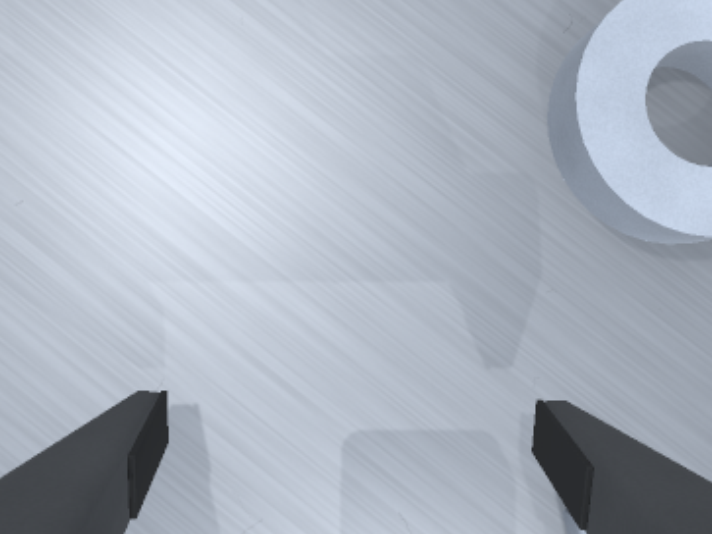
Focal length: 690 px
Report the depth value at pixel (277,389). Measure in cm. Answer in a sentence. The depth is 18.1 centimeters.
Report the depth value at pixel (320,375). Measure in cm. Answer in a sentence. The depth is 18.2 centimeters.
Report the depth value at pixel (226,507). Measure in cm. Answer in a sentence. The depth is 17.7 centimeters.
Report the depth value at pixel (57,525). Measure in cm. Answer in a sentence. The depth is 9.7 centimeters.
Report the depth value at pixel (518,515). Measure in cm. Answer in a sentence. The depth is 18.5 centimeters.
